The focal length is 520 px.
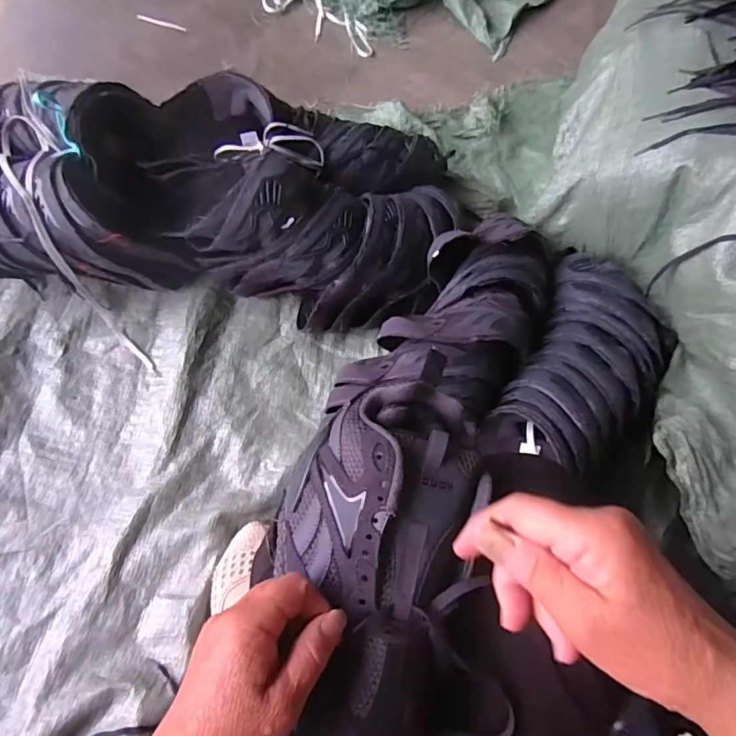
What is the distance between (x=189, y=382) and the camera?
0.79 meters

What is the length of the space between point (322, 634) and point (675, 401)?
65.3cm

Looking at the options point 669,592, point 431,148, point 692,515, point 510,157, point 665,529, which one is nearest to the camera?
point 669,592

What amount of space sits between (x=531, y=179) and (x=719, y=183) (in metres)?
0.37

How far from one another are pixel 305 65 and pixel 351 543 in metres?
1.05

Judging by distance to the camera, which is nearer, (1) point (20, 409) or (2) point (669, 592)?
(2) point (669, 592)

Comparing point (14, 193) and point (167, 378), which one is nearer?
point (14, 193)

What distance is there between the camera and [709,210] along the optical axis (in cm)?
67.0

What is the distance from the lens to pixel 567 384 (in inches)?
26.40

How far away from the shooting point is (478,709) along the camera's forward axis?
345 millimetres

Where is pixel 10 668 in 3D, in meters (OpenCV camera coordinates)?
(-0.449, 0.378, 0.647)

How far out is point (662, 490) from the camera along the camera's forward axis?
74.1cm

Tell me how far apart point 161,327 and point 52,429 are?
0.22 metres

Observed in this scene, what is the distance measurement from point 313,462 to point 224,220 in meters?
0.44

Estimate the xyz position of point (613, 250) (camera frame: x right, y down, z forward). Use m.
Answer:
(0.390, -0.186, 0.826)

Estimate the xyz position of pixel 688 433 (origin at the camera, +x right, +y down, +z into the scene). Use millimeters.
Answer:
(407, 83, 662)

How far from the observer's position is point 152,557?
27.61 inches

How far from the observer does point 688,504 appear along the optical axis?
65.2 centimetres

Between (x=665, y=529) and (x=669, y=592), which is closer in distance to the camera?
(x=669, y=592)

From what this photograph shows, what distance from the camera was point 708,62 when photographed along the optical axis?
701 mm

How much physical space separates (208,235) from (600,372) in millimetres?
560

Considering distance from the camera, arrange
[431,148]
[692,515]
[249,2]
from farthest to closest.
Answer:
[249,2]
[431,148]
[692,515]

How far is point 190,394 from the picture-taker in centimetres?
78.4
